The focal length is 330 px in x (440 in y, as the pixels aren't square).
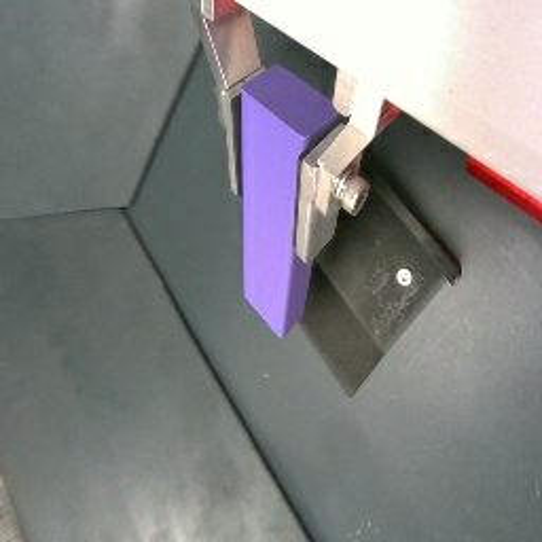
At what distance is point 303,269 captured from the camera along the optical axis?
0.529 ft

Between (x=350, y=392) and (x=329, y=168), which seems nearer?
(x=329, y=168)

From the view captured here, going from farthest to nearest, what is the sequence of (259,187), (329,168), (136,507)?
(136,507), (259,187), (329,168)

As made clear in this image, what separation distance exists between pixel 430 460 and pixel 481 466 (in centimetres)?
3.4

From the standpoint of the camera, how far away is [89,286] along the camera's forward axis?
1.256 ft

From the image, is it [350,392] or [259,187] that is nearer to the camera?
[259,187]

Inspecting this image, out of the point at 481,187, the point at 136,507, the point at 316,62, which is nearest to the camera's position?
the point at 481,187

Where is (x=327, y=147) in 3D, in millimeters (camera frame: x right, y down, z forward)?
(20, -30, 108)

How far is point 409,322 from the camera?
10.07 inches

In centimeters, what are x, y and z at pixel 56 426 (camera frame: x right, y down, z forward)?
(-21.2, 11.8, 33.1)

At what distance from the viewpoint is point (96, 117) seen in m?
0.365

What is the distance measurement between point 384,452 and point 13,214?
18.38 inches

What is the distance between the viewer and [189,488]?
0.318 metres

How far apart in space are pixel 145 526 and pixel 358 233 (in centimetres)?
27.8

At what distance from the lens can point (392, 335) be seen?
0.262 meters

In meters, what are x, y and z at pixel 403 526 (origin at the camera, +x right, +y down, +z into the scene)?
(0.116, 0.160, 0.273)

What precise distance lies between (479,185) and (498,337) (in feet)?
0.270

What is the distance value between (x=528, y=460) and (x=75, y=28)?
0.478 m

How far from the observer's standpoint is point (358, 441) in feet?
0.947

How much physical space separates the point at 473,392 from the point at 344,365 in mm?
94

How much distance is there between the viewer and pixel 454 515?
254 mm

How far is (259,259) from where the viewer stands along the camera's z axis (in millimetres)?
166
